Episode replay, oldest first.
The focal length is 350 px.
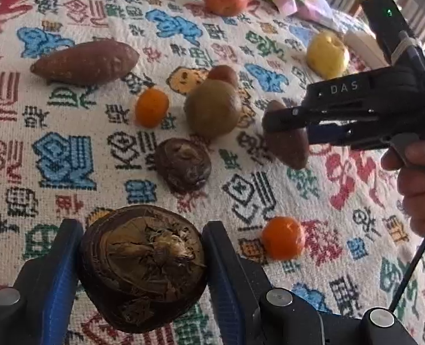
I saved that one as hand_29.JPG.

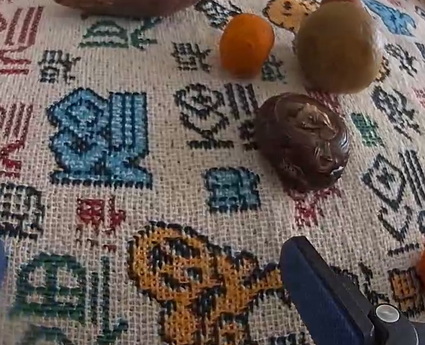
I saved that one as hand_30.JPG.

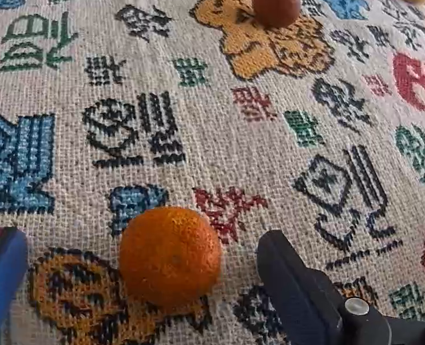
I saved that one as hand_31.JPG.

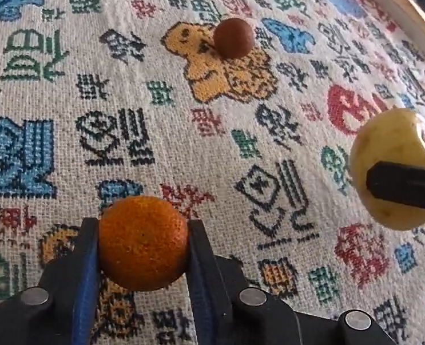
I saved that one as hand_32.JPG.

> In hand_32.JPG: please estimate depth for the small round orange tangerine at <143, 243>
11.0 cm.
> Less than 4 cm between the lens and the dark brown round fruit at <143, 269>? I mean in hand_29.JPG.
No.
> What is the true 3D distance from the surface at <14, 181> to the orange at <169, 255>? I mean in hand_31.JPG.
7.3 cm.
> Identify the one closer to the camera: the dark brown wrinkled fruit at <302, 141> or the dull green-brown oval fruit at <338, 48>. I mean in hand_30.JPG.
The dark brown wrinkled fruit.
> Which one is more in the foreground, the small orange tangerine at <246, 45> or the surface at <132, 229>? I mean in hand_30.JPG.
The surface at <132, 229>.
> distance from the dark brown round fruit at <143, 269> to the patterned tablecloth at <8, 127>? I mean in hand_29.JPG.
20.1 cm.
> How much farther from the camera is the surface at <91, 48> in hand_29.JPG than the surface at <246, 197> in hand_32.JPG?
6.6 cm.
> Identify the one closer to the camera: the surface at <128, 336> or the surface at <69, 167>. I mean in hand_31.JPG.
The surface at <128, 336>.
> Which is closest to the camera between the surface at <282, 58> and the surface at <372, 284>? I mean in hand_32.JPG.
The surface at <372, 284>.
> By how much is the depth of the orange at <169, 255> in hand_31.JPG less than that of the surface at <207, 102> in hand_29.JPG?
18.3 cm.
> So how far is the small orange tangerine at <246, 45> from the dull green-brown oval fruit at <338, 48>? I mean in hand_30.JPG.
4.7 cm.
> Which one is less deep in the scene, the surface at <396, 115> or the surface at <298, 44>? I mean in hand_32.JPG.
The surface at <396, 115>.
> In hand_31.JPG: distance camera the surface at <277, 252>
11.0 cm.
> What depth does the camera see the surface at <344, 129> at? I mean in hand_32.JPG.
27.5 cm.
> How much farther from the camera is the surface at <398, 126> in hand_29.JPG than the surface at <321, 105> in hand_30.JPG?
7.5 cm.
